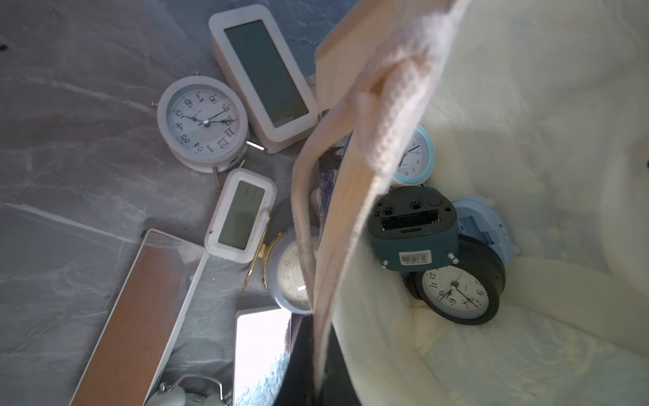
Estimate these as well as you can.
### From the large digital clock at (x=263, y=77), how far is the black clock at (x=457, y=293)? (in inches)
11.3

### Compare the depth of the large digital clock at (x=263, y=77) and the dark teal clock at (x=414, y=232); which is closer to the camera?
dark teal clock

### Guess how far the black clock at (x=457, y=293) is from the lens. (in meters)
0.224

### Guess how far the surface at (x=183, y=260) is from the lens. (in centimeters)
24.5

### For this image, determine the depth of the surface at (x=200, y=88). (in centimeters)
22.6

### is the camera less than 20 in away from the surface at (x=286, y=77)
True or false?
True.

